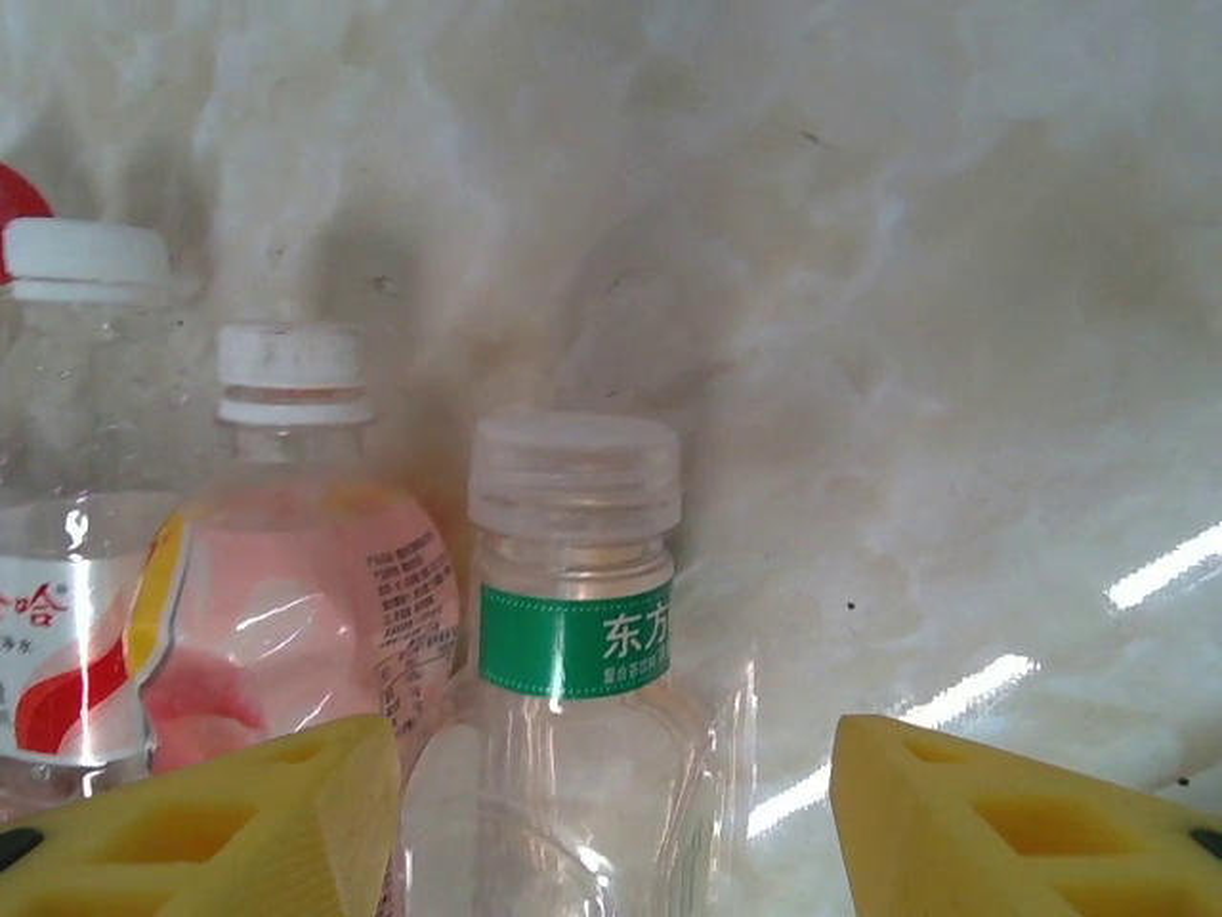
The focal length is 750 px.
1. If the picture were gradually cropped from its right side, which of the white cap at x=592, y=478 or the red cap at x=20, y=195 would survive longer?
The red cap.
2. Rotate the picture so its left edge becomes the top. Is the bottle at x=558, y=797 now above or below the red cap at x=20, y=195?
Below.
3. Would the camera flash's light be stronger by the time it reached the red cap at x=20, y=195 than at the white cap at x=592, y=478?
No.
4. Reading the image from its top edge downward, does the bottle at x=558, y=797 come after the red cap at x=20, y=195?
Yes.
